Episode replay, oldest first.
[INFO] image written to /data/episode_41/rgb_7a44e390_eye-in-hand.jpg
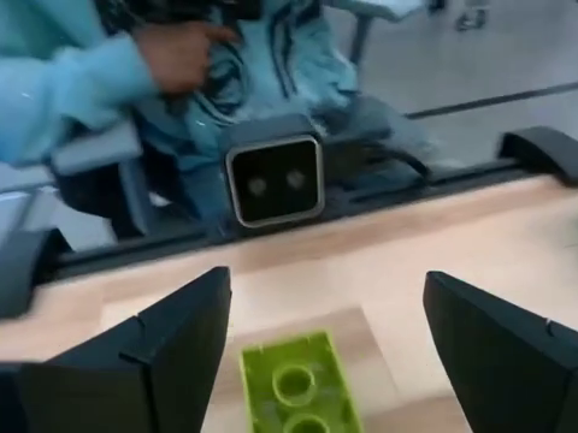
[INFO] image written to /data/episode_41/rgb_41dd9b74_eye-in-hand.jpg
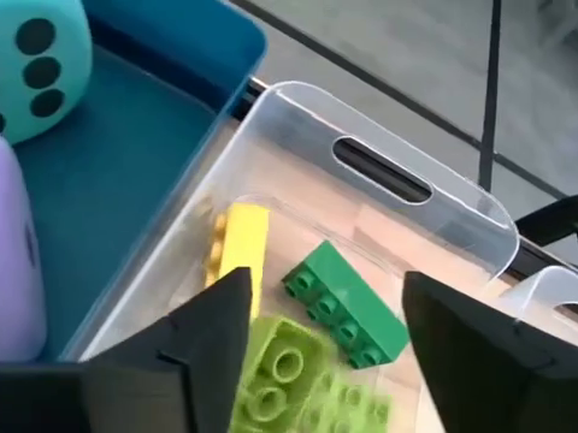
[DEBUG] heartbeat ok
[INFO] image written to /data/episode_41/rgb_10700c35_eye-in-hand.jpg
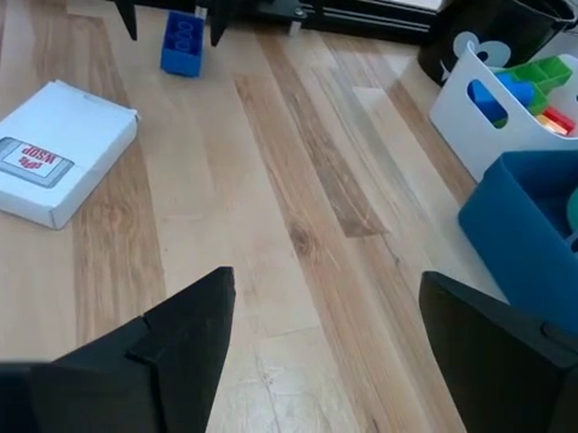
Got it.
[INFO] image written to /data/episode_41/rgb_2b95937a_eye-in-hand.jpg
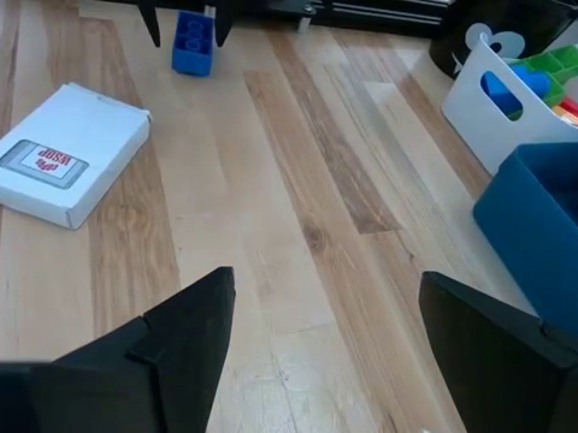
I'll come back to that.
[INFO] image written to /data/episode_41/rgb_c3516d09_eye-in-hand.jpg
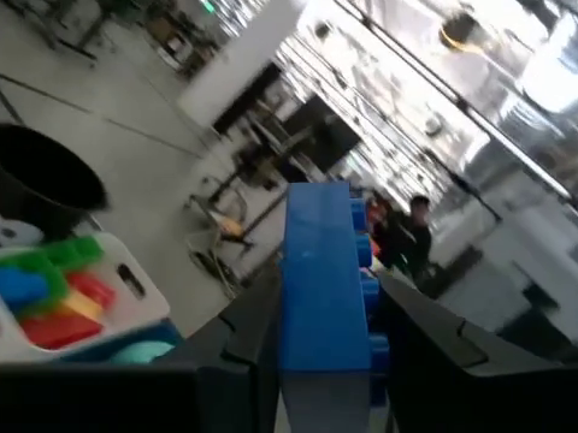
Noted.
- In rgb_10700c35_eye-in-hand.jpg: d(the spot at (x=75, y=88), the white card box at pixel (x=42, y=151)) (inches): 2.5
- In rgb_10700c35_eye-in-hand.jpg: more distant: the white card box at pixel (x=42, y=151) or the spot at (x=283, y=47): spot at (x=283, y=47)
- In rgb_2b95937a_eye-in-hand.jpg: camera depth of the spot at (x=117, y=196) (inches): 9.9
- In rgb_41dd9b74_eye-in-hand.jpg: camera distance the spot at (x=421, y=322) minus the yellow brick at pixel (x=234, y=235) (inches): -3.4
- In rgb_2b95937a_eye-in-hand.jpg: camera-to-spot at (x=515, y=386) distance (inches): 2.7
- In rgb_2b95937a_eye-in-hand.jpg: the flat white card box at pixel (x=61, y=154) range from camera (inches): 9.2
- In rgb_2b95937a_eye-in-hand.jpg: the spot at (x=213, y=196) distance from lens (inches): 10.7
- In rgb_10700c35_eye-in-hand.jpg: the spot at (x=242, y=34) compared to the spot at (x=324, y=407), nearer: spot at (x=324, y=407)
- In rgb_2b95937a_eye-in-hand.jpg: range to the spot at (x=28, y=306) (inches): 7.8
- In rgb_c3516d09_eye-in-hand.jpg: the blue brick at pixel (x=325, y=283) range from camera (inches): 3.8
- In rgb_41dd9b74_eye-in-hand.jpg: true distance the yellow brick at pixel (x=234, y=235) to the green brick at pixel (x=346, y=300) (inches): 2.4
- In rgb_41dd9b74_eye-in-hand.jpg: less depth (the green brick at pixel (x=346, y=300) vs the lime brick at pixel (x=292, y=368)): lime brick
